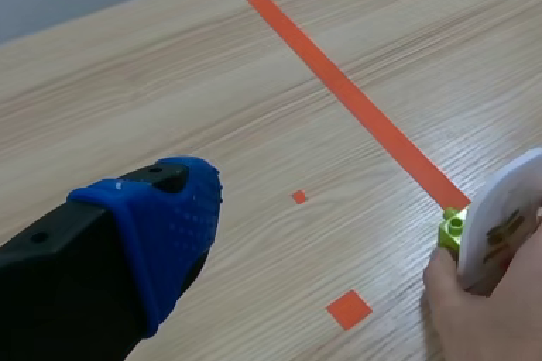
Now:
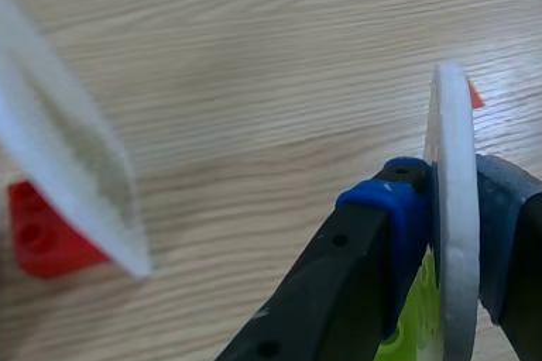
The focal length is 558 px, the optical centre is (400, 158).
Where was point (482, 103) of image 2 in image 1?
[370, 310]
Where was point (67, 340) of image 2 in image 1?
out of view
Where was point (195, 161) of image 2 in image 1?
out of view
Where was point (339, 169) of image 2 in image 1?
out of view
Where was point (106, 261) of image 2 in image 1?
out of view
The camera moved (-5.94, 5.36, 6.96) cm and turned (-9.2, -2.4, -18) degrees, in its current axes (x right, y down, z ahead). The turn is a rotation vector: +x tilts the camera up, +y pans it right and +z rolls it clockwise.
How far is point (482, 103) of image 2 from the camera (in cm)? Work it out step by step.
Same point in image 1: (370, 310)
Lens distortion: small
Corrected for the turn = (370, 310) rotated by (9.2, 2.4, 18) degrees = (363, 206)
Parallax in x = 363 - 482 = -119 px
Pixels from centre = 363 - 400 = -37 px
Depth = (focal length * move right - pixels from centre * move ahead) / parallax = (558 * (-5.94) - (-37) * 6.96) / (-119) = (-3314.52 - (-257.52)) / (-119) = -3057 / (-119) = 25.7 cm
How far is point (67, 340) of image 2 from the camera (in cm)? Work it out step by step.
Same point in image 1: out of view, so can't triangulate
Depth: about 18.6 cm
